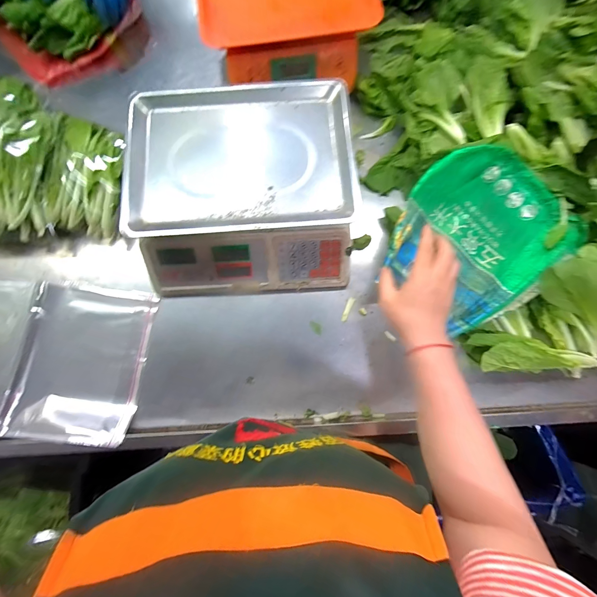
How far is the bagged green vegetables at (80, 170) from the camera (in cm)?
49.6
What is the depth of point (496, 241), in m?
0.421
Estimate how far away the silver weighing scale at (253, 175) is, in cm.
47.2
